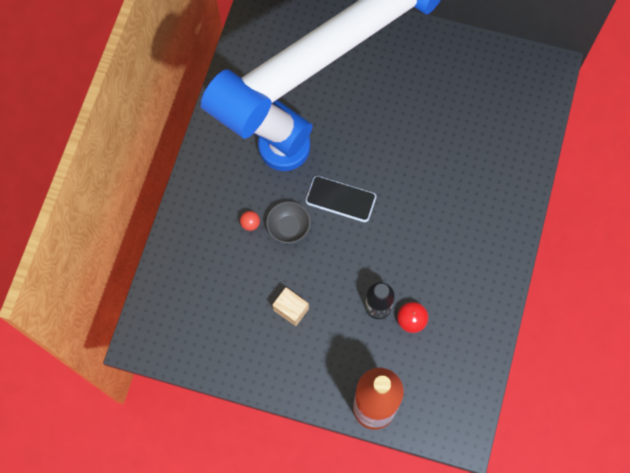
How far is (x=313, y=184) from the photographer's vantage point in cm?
220.8

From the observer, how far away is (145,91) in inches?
87.17

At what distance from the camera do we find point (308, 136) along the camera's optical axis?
7.116 ft

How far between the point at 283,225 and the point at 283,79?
45.6 centimetres

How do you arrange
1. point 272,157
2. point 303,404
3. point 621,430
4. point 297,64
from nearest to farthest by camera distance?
point 297,64
point 303,404
point 272,157
point 621,430

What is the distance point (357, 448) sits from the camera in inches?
108.33

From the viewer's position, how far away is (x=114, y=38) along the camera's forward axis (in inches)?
77.10

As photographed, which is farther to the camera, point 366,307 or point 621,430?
point 621,430

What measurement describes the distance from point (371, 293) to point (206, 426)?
3.134 ft

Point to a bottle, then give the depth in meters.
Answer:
[379, 300], 2.015 meters

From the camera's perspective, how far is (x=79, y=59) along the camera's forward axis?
3.135 metres

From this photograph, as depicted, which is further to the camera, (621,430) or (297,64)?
(621,430)

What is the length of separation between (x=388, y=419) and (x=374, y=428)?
3.74 inches

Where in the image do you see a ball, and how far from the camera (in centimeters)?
(250,221), 214.7 centimeters

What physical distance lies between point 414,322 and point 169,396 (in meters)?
1.008

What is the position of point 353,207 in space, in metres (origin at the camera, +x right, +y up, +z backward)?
(0.085, 0.064, -2.190)

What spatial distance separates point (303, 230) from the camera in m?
2.170

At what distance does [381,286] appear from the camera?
78.91 inches

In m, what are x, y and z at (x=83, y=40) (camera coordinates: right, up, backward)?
(-0.742, 0.628, -3.155)
